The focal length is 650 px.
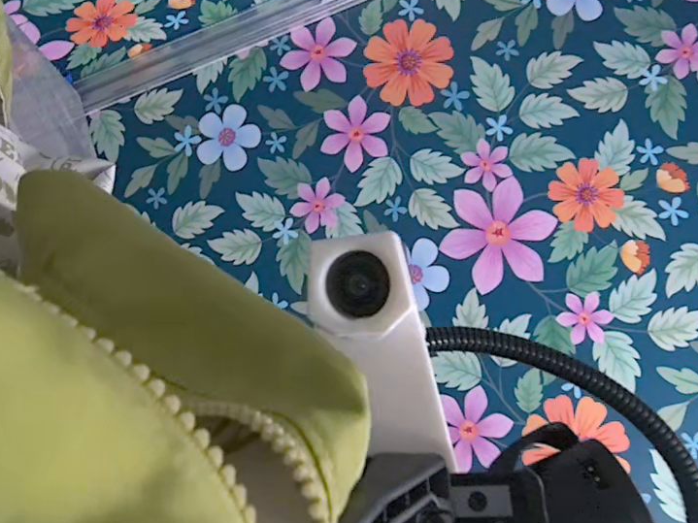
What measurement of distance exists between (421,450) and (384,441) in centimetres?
1.3

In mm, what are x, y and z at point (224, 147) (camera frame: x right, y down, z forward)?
(-175, -144, 868)

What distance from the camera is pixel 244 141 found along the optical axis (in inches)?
34.24

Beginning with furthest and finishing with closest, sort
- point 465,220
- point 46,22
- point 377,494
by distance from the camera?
point 465,220 → point 46,22 → point 377,494

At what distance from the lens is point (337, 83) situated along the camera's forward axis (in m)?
0.876

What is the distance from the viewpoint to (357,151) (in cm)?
86.1

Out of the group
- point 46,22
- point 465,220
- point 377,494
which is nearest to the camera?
point 377,494

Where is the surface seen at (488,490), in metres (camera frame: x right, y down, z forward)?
(0.043, 0.069, 0.215)

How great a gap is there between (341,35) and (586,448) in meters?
0.718

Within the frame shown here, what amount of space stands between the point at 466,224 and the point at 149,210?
0.418 meters

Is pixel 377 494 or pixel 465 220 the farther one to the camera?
pixel 465 220

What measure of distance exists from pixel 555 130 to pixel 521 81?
0.073m

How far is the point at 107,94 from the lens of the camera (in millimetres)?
851

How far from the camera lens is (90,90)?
2.781 feet

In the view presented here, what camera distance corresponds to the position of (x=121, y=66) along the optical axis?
0.850 metres

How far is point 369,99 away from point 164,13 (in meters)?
0.283

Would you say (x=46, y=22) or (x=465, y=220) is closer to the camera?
(x=46, y=22)

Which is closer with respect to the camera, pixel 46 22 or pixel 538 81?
pixel 46 22

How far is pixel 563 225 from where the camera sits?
0.835 m

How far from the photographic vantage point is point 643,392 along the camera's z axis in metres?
0.805

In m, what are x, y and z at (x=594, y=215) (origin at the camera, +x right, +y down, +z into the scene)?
(0.293, -0.051, 0.836)

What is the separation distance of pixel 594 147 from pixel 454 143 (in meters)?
0.169

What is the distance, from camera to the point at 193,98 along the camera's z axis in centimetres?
87.9
